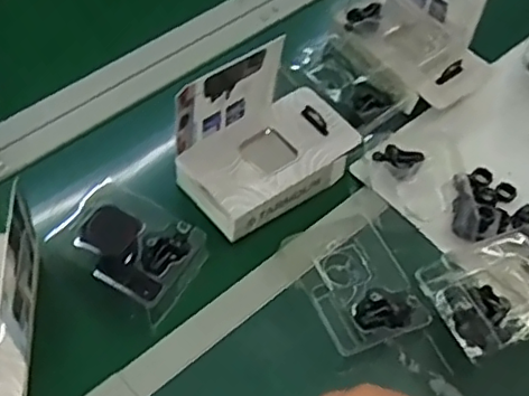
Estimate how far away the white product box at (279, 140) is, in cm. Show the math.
Edges: (176, 184), (322, 98)
Real size: about 20.9 cm
Size in the image = sqrt((322 - 176)^2 + (184 - 98)^2) = 169 px
Focal length: about 670 px
Distance from the camera = focal length * real size / size in the image = 670 * 20.9 / 169 = 82.9 cm
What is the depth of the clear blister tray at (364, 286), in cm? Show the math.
Edges: (317, 225), (389, 340)
Real size: about 15.4 cm
Size in the image = sqrt((389 - 317)^2 + (340 - 225)^2) = 136 px
Distance from the camera = focal length * real size / size in the image = 670 * 15.4 / 136 = 75.9 cm
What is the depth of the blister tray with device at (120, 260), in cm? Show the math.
Edges: (80, 202), (187, 287)
Real size: about 16.4 cm
Size in the image = sqrt((187 - 80)^2 + (287 - 202)^2) = 137 px
Distance from the camera = focal length * real size / size in the image = 670 * 16.4 / 137 = 80.2 cm
